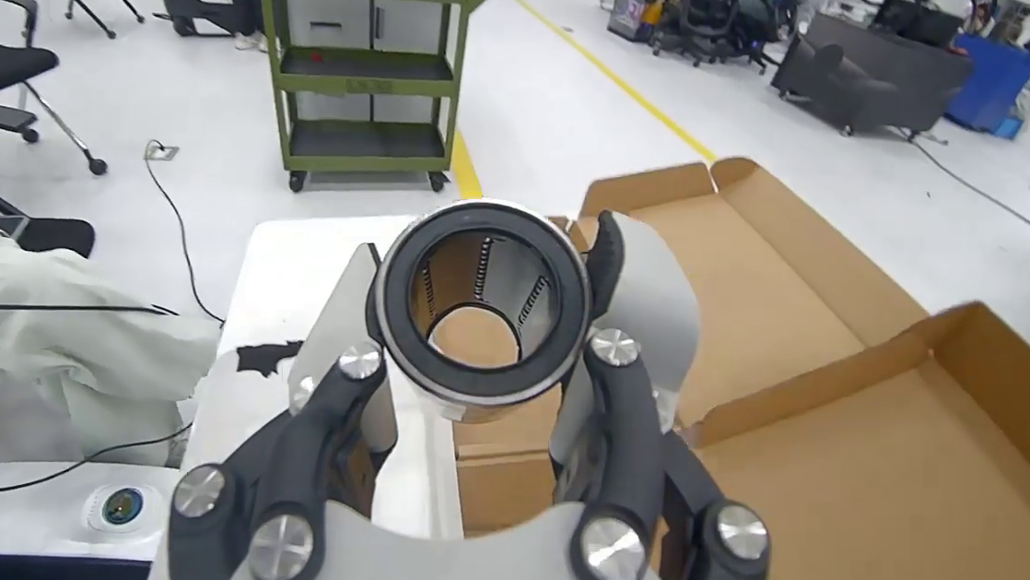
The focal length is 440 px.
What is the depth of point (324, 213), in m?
1.67
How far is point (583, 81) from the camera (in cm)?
317.6
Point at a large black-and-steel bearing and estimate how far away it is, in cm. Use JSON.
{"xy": [496, 256], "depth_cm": 11.6}
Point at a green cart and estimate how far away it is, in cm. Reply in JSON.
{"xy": [365, 43], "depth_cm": 174.7}
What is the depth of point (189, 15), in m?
2.89
